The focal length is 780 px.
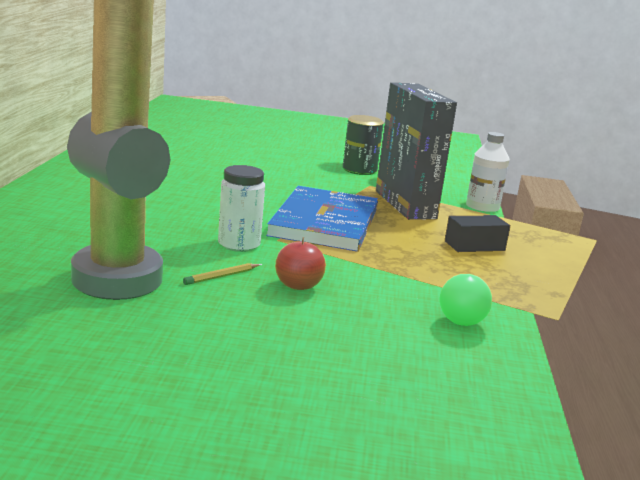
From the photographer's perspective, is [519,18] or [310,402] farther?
[519,18]

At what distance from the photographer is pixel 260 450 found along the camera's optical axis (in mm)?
729

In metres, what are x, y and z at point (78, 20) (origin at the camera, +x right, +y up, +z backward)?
(-0.472, 0.429, -1.531)

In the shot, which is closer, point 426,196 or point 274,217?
point 274,217

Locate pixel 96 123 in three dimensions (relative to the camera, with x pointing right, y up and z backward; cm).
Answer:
(-26.4, 13.8, -92.6)

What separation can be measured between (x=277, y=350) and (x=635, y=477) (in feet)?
5.362

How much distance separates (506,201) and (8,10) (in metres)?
3.527

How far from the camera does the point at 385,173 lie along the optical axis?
1463 mm

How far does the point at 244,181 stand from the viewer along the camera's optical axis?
112.2cm

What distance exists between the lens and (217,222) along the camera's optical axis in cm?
126.9

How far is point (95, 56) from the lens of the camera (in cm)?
90.4

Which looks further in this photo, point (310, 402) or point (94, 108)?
point (94, 108)

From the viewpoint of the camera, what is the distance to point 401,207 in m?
1.399

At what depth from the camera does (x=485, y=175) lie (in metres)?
1.444

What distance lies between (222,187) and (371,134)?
51.6cm

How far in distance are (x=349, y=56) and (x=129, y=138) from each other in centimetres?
386.2

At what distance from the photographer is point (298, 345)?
920 millimetres
